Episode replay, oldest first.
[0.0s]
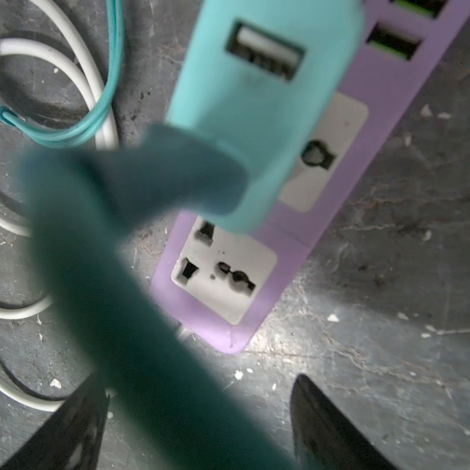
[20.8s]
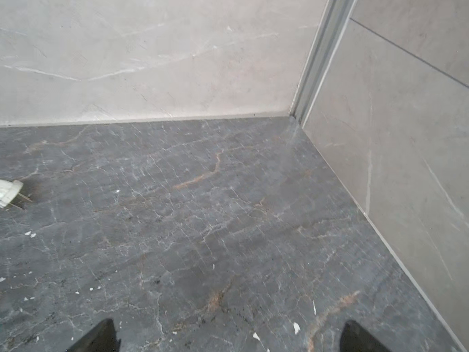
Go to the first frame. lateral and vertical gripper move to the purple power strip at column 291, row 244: right: 34 mm / up: 43 mm
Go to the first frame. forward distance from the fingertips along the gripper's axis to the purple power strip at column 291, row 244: 19 mm
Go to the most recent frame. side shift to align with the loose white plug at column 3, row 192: left: 265 mm
